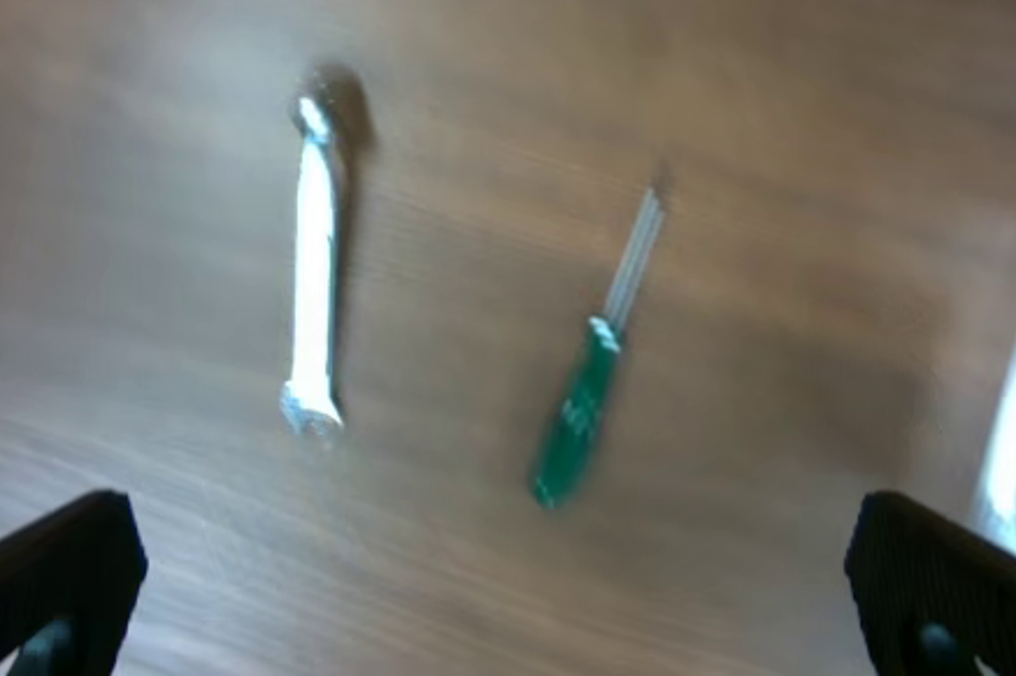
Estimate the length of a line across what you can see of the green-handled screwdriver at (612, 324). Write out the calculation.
True size ≈ 12.5 cm
Edge pixels: (547, 504), (659, 199)
Size in the image = √((659 − 547)² + (504 − 199)²) = 325 px
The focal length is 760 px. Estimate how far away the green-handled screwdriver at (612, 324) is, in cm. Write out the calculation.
Distance from the camera = focal length × true size ÷ size in the image = 760 × 12.5 ÷ 325 = 29.2 cm
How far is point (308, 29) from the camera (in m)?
0.293
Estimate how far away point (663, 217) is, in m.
0.296
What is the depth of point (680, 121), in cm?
29.5
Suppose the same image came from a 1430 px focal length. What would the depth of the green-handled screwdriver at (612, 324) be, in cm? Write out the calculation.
Distance from the camera = focal length × true size ÷ size in the image = 1430 × 12.5 ÷ 325 = 55.0 cm
